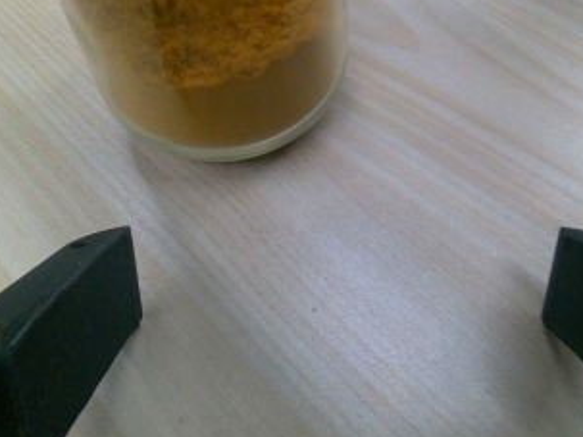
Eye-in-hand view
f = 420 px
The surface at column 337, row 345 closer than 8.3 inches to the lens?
Yes.
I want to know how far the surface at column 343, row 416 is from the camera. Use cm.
12.0 centimetres.
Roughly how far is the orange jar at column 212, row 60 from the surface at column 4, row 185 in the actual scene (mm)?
100 millimetres.
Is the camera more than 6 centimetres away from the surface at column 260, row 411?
Yes.
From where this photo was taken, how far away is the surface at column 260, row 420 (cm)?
12.0 centimetres.
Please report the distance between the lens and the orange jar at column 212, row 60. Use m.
0.118 metres.
